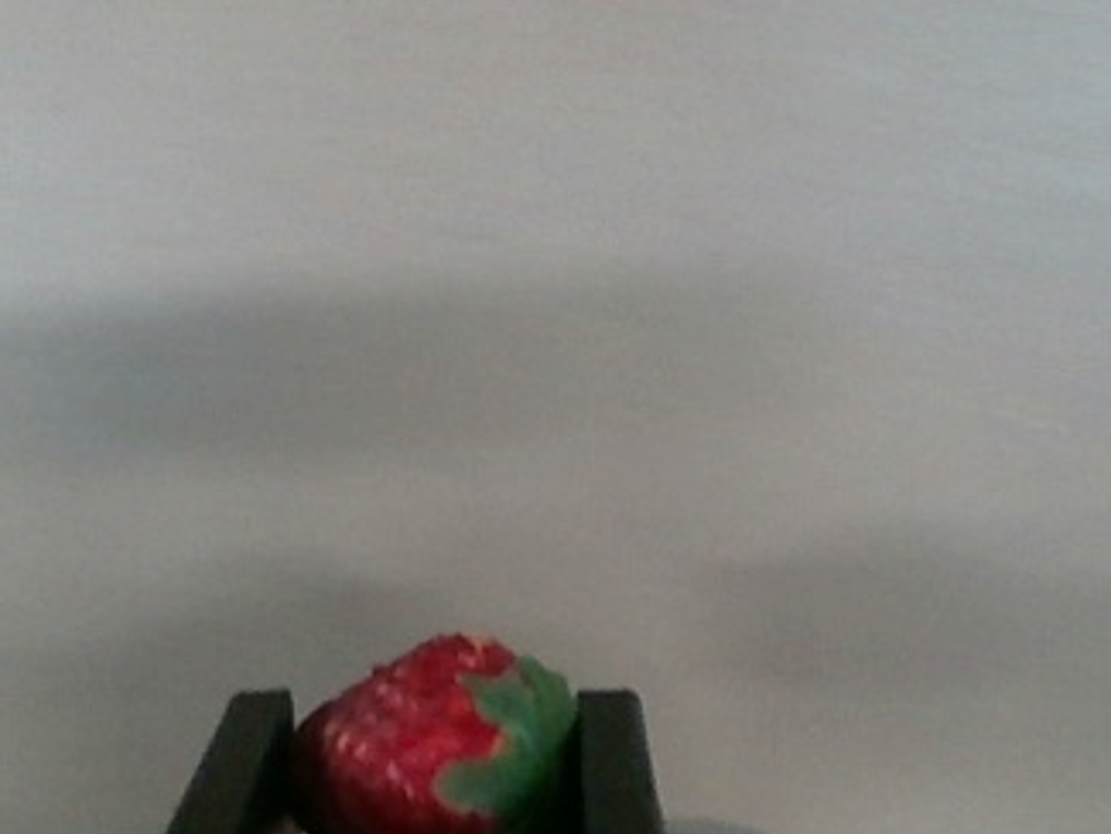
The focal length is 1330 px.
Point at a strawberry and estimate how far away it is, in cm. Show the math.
Pixel: (432, 784)
Opposite edges: (299, 792), (572, 792)
Span in pixels = 572 - 299 = 273 px
Actual span ~ 2.9 cm
Distance = focal length * actual span / span in pixels = 1330 * 2.9 / 273 = 14.1 cm
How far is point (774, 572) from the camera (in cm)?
23.3
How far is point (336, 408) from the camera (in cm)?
24.4
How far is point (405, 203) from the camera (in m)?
0.241
